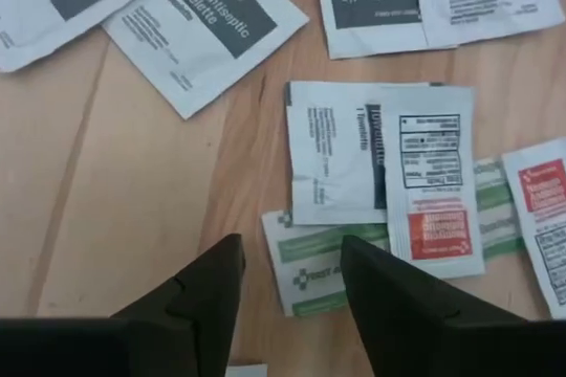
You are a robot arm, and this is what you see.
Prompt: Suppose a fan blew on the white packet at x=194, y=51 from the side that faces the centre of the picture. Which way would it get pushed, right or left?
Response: left

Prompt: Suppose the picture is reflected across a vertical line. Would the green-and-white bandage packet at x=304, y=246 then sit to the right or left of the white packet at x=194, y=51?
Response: left

